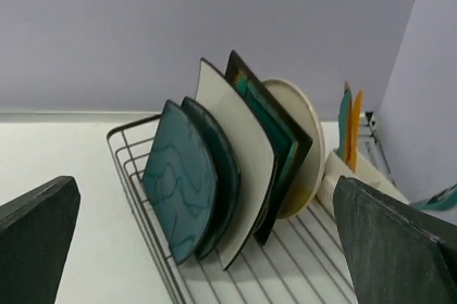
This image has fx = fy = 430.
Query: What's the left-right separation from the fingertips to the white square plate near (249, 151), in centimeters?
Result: 5.4 centimeters right
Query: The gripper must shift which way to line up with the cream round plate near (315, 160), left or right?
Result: Right
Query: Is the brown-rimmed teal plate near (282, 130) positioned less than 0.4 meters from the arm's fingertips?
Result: Yes
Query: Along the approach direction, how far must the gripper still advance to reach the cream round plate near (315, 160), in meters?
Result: Around 0.233 meters
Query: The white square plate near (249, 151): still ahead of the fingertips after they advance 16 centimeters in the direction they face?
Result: Yes
